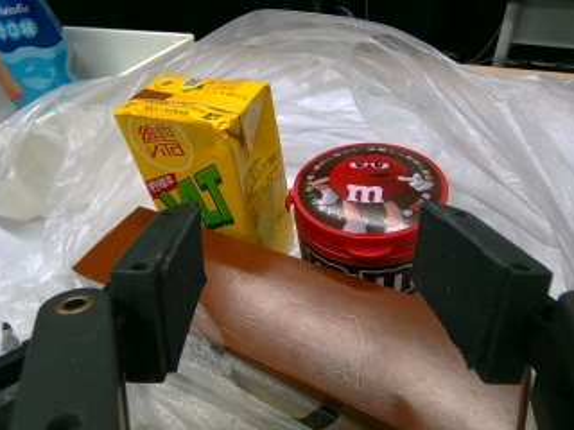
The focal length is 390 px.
the depth at the blue bag at <6, 36>? Reply in plain English.

It's roughly 35.9 centimetres from the lens.

How far back from the spot at <314, 407> is the yellow drink carton at <203, 151> along the optical axis? Reply in plain English.

The yellow drink carton at <203, 151> is farther by 3.9 centimetres.

Estimate the real-world distance between the flat brown packet at <327, 330> and the spot at <241, 61>. Reply in plain English.

They're about 18.8 centimetres apart.

